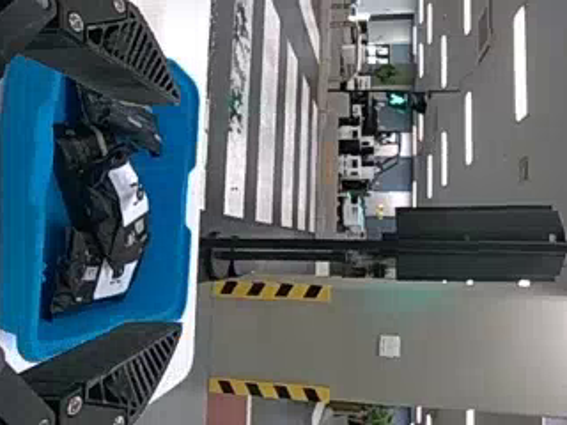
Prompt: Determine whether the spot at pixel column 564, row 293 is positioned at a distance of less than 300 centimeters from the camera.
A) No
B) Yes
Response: B)

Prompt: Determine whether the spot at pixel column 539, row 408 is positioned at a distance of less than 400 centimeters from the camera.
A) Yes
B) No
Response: A)

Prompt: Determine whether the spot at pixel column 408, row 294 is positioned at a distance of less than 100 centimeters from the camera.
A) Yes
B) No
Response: B)

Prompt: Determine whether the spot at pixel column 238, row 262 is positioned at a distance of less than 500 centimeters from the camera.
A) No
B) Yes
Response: B)

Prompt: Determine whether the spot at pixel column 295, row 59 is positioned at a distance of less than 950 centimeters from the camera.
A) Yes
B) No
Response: A)

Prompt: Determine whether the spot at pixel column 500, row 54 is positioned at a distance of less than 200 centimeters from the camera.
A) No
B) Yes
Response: A)

